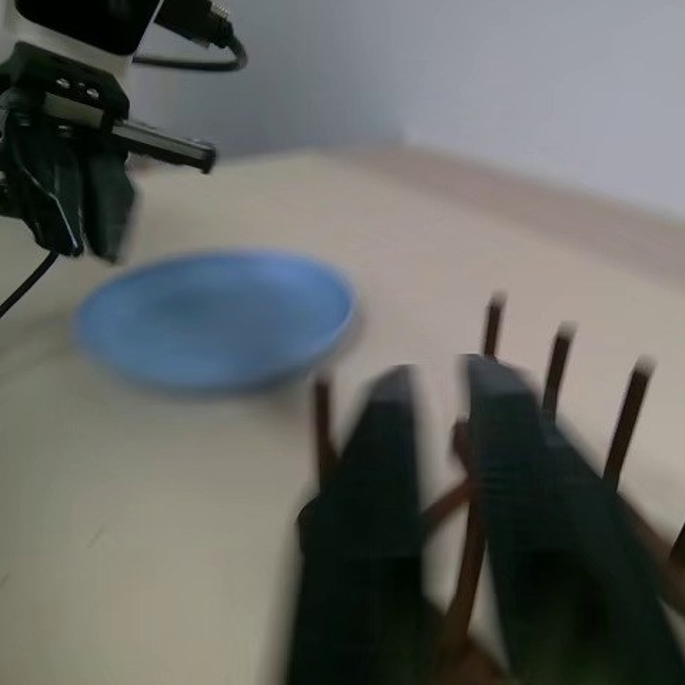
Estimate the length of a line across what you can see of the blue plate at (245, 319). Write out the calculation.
Real size ≈ 18.7 cm
Edges: (76, 328), (351, 315)
Apparent size = √((351 - 76)² + (328 - 315)²) = 275 px
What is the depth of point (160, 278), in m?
0.439
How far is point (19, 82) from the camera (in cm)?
20.9
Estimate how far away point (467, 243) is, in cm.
59.4
